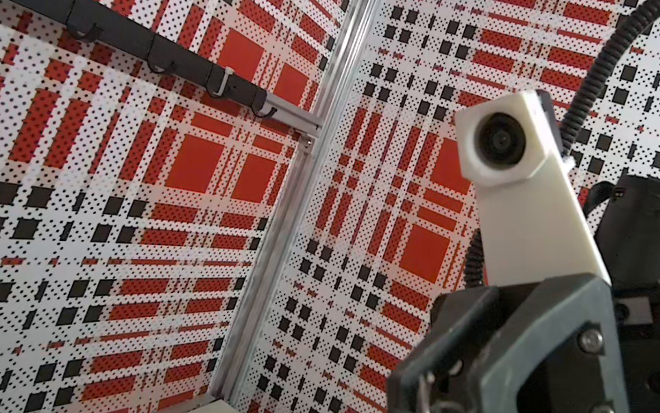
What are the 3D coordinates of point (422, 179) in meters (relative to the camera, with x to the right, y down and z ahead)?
(0.157, -0.042, 0.745)

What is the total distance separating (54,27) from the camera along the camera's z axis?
19.35 inches

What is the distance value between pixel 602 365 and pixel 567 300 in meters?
0.022

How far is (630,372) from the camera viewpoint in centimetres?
14.2

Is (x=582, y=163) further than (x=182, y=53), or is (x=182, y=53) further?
(x=582, y=163)

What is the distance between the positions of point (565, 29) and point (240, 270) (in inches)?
25.39

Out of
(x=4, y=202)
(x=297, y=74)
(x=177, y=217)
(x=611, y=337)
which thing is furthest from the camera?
(x=297, y=74)

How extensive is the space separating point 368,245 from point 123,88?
0.407 m

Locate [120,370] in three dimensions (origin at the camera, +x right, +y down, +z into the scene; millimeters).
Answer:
(-277, 210, 727)

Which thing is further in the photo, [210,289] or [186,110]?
[210,289]

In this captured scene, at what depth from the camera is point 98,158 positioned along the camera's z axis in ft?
1.909

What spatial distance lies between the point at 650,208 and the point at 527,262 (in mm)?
86

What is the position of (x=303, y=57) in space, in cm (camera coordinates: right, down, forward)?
(-3.5, -22.5, 76.3)

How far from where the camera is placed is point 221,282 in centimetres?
81.3

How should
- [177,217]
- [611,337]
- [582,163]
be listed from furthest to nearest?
[177,217] → [582,163] → [611,337]

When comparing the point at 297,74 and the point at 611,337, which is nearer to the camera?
the point at 611,337

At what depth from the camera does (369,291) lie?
2.547 feet

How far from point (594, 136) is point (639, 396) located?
573 mm

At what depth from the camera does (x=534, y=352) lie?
0.386 ft

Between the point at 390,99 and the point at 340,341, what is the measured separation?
0.392m

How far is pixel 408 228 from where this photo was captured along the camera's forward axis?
750mm

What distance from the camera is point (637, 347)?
0.467 ft

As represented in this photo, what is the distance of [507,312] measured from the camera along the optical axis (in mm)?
161
